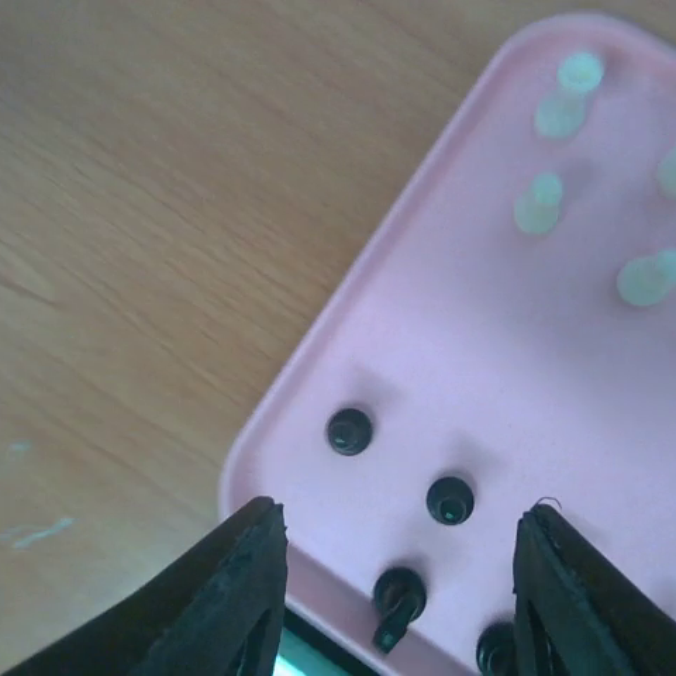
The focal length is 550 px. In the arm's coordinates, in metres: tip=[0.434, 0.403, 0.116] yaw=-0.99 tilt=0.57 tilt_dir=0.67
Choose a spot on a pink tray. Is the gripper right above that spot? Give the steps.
Pink tray: at (500, 365)
Spot straight below the gripper: (422, 471)
Offset right in the image ≈ 0.027 m
Offset up in the image ≈ 0.035 m
Image right, in the arm's axes = (cos(yaw), sin(yaw)) = (cos(-0.99), sin(-0.99)) = (0.549, -0.836)
Image up, in the arm's axes = (-sin(yaw), cos(yaw)) = (0.836, 0.549)
Move = offset right · image right + offset up · image up = 0.027 · (0.549, -0.836) + 0.035 · (0.836, 0.549) = (0.044, -0.003) m
Target = tip + move = (0.434, 0.403) + (0.044, -0.003) = (0.478, 0.400) m
Length of the move = √(0.044² + (-0.003)²) = 0.044 m
Lined up (within 0.02 m)? 0.044 ≥ 0.02, so no
